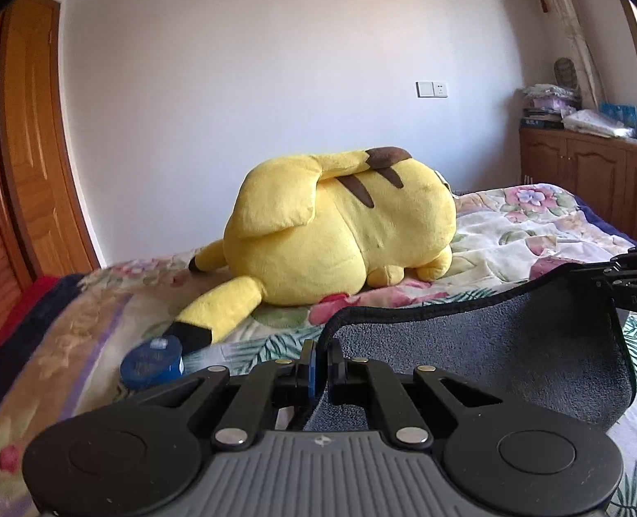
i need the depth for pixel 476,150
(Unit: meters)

approximately 1.362 m

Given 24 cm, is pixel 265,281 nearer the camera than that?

no

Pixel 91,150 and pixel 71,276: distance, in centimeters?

approximately 99.8 cm

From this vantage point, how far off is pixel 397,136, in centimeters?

approximately 131.5 cm

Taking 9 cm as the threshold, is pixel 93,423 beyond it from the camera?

no

